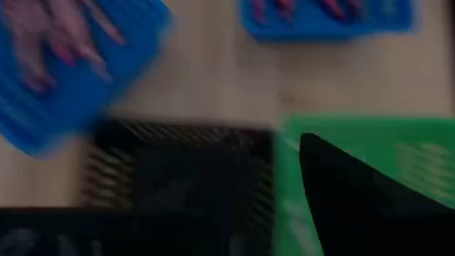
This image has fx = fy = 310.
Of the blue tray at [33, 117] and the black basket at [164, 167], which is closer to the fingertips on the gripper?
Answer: the black basket
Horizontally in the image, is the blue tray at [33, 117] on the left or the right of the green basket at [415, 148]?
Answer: left
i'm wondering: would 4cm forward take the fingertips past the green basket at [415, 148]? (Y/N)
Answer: N
